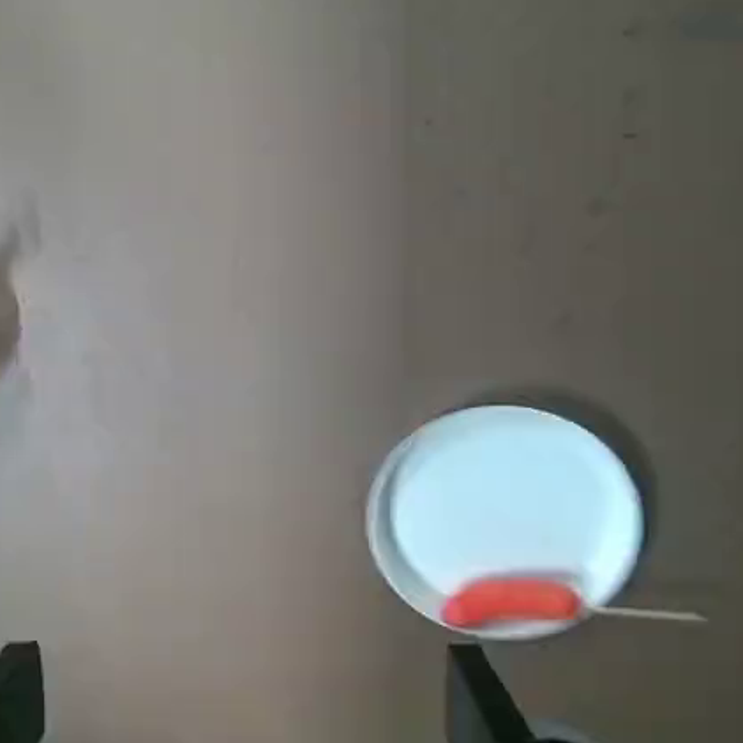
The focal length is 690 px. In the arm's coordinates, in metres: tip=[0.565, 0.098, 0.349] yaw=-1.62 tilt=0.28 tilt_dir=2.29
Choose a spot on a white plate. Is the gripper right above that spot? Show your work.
White plate: at (498, 487)
Where the gripper would land: (374, 340)
Error right in the image ≈ 0.091 m
Error up in the image ≈ -0.104 m
Image right, in the arm's axes = (cos(yaw), sin(yaw)) = (cos(-1.62), sin(-1.62)) = (-0.049, -0.999)
Image up, in the arm's axes = (-sin(yaw), cos(yaw)) = (0.999, -0.049)
Move = error right * image right + error up * image up = 0.091 * (-0.049, -0.999) + (-0.104) * (0.999, -0.049) = (-0.108, -0.086) m
Target = tip + move = (0.565, 0.098) + (-0.108, -0.086) = (0.457, 0.012) m
Length of the move = sqrt((-0.108)^2 + (-0.086)^2) = 0.138 m
Lined up (within 0.02 m)? 0.138 >= 0.02, so no
